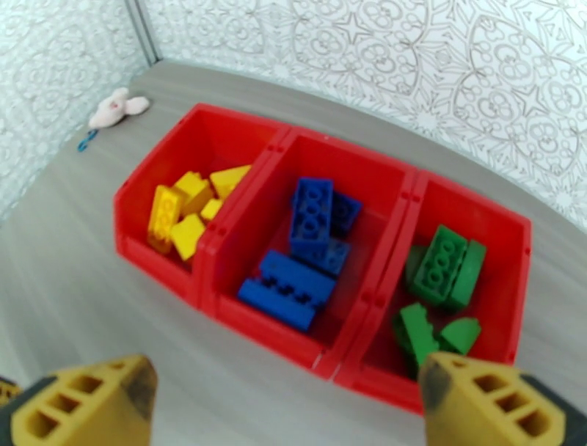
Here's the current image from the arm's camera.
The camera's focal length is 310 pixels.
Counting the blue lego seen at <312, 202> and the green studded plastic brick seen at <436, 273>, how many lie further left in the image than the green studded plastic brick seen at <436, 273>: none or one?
One.

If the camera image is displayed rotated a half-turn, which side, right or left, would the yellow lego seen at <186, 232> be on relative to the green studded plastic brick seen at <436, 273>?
Right.

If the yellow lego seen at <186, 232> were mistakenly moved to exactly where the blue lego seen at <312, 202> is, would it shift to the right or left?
Right.

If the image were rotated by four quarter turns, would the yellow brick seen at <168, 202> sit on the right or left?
Left.

